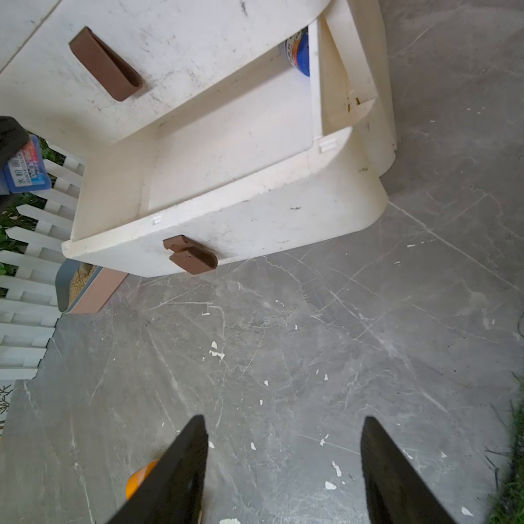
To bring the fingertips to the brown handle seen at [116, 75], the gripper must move 0.112 m left, 0.105 m up and 0.171 m forward.
